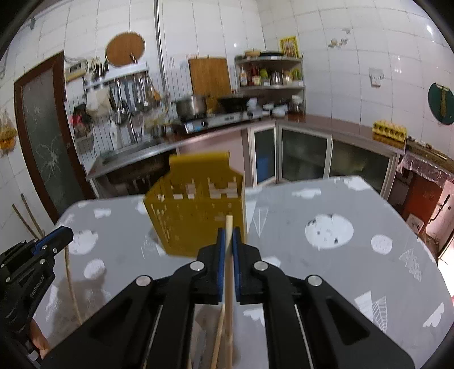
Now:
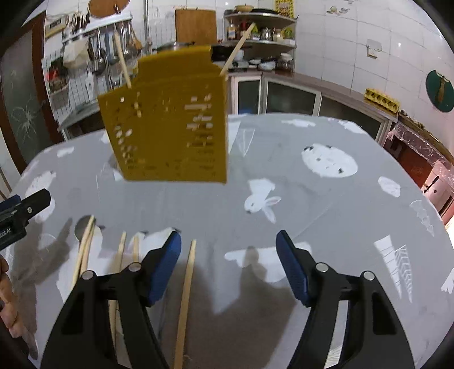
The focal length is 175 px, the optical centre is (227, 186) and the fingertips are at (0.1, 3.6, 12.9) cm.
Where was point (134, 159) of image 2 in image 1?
[172, 236]
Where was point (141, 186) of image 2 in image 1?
[181, 260]
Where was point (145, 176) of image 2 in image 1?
[183, 253]
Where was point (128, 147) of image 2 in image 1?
[168, 228]
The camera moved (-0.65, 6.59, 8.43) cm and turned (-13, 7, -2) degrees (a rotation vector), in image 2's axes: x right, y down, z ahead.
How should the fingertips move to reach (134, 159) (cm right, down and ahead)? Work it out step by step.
In image 1: (172, 236)
Lens distortion: too large to triangulate
Estimated depth ~ 20.2 cm
Right of the camera ~ -12.0 cm
Down from the camera ~ -3.4 cm
Offset = (right, down, depth) - fingertips = (-12.0, -3.4, 20.2) - (0.1, 3.6, 12.9) = (-12.1, -7.0, 7.3) cm
Between the fingers? no
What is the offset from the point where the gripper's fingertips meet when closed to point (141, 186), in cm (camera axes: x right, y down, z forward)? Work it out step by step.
In image 1: (181, 260)
Lens distortion: too large to triangulate
Estimated depth ~ 21.7 cm
Right of the camera ~ -11.7 cm
Down from the camera ~ 0.0 cm
Offset = (right, down, depth) - fingertips = (-11.7, 0.0, 21.7) - (0.1, 3.6, 12.9) = (-11.8, -3.6, 8.8) cm
Between the fingers? no
